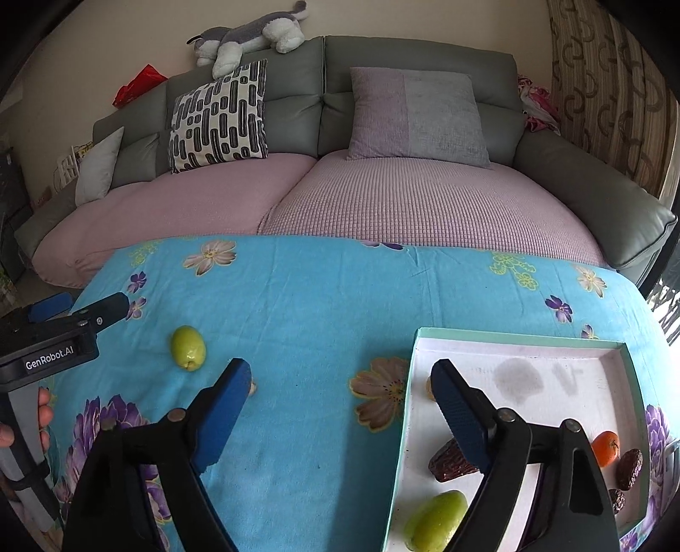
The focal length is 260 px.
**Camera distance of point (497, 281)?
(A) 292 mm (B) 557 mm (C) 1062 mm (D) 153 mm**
A

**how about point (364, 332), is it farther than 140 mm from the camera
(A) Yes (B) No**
A

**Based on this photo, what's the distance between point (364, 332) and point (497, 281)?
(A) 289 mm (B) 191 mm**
B

